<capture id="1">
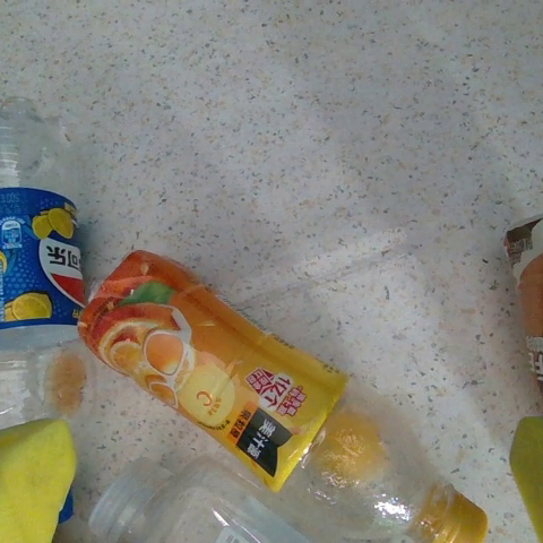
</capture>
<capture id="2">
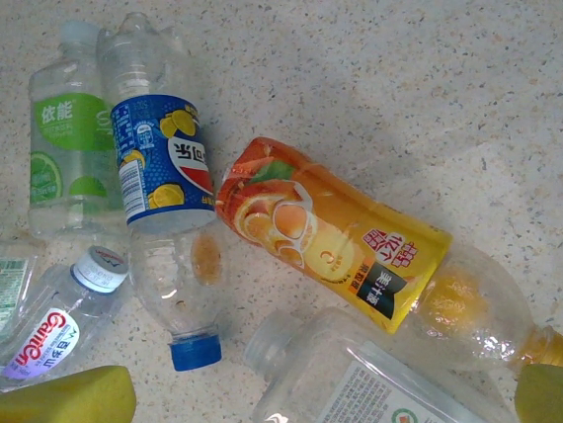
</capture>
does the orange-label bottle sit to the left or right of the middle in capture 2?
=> Right.
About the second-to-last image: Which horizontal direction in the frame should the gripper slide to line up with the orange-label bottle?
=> Left.
